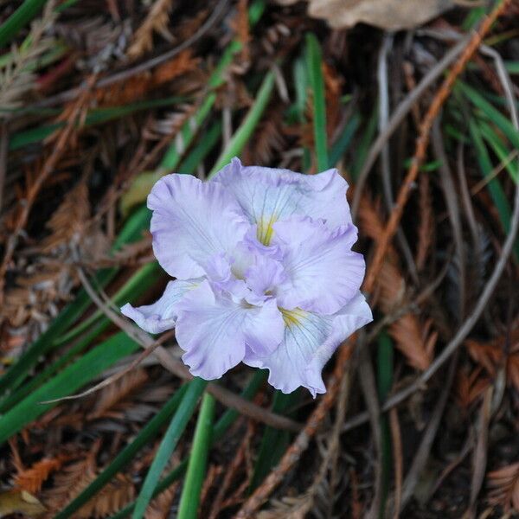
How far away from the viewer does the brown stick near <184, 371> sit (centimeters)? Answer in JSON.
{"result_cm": 32.6}
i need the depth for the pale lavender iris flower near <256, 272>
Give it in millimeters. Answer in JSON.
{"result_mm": 281}
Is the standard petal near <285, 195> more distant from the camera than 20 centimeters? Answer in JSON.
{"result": true}
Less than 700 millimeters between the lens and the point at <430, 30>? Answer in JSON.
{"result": true}
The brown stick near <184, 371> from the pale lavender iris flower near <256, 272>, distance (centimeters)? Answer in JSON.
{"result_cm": 6.2}
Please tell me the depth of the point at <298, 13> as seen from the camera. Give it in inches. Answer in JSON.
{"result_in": 15.9}
